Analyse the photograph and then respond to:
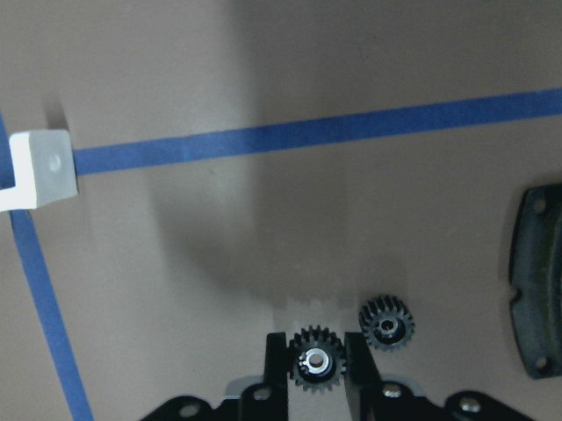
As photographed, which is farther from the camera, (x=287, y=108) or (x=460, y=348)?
(x=460, y=348)

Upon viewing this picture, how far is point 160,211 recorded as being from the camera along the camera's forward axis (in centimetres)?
16.4

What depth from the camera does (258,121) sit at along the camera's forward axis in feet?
0.506

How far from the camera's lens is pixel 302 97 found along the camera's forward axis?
152mm

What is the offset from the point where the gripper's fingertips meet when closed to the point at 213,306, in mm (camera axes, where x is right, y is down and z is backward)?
(-42, -17, -15)

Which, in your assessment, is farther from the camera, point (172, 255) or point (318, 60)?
point (172, 255)

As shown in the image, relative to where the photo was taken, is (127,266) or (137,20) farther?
(127,266)

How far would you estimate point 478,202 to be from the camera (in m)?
0.164

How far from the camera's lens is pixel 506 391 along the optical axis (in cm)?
18.8

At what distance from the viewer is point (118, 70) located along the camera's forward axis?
0.149 meters

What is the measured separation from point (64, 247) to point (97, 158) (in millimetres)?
41

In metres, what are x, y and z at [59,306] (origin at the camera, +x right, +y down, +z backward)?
(-0.096, 0.041, -0.175)

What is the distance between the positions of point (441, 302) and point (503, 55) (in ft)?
0.330

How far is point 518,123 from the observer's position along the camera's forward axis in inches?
6.11

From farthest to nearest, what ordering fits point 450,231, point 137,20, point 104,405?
point 104,405
point 450,231
point 137,20

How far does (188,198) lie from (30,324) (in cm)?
9.2

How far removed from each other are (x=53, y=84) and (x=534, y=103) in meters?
0.180

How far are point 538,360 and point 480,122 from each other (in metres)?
0.111

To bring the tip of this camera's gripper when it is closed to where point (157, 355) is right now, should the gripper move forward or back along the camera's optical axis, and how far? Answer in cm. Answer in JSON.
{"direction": "forward", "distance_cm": 2.2}

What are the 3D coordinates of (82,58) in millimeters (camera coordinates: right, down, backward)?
(-73, -56, -148)

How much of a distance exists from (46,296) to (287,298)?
10.3 centimetres

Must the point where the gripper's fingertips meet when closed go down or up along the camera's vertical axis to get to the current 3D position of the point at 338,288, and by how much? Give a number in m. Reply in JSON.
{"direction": "up", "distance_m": 0.025}

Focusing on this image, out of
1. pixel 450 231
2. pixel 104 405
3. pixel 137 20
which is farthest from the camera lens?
pixel 104 405

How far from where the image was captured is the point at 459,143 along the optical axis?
0.516 ft

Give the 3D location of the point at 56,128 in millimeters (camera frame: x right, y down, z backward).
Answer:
(-86, -32, -154)

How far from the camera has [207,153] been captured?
0.157 m

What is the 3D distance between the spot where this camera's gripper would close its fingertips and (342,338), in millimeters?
24
